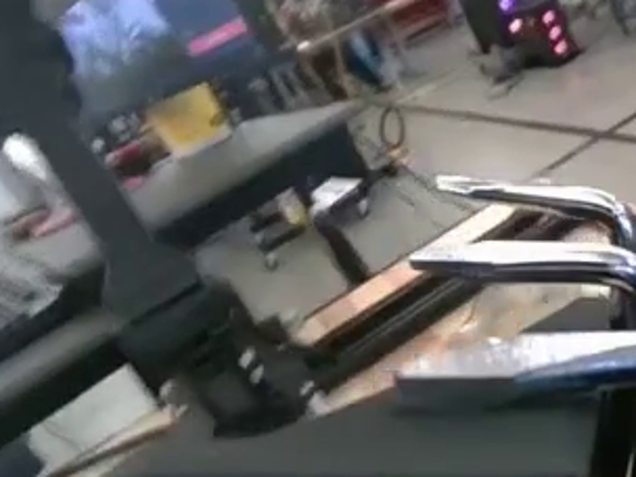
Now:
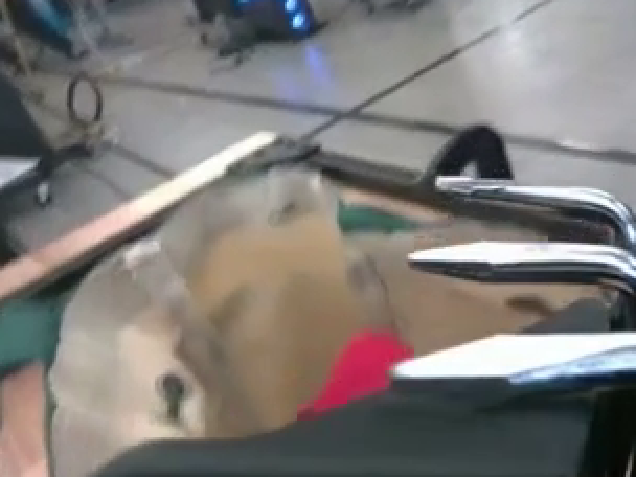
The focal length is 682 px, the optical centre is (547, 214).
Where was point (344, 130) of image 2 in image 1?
[601, 150]
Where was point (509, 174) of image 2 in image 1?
out of view
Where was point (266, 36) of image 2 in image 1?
[534, 63]
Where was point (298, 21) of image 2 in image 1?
[560, 48]
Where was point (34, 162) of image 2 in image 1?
[357, 182]
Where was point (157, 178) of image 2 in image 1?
[446, 194]
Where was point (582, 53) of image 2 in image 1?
out of view
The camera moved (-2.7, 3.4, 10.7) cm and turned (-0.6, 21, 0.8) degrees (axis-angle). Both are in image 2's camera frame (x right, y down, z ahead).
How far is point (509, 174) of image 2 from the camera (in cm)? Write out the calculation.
Match in image 1: out of view, so can't triangulate
Depth by eye: about 52.0 cm
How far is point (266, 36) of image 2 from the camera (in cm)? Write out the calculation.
Match in image 1: (534, 63)
Lens distortion: small
With the camera's turn undone = (534, 63) rotated by (0.6, -21, -0.8) degrees = (267, 45)
Shift in y = 45 - 36 = 9 px, too small to triangulate
Depth by eye: about 457.4 cm
